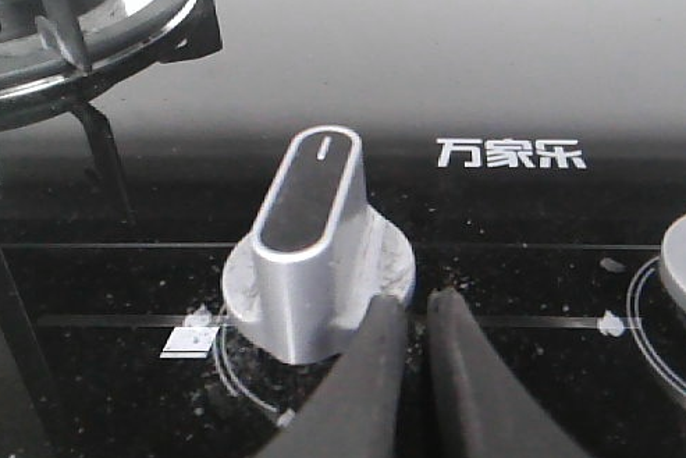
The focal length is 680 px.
I'm about to grab the silver knob. How wide is it? Tell me briefly.
About 4 centimetres.
What's the depth of the silver knob in this frame? Tell me briefly.
Somewhere near 13 centimetres.
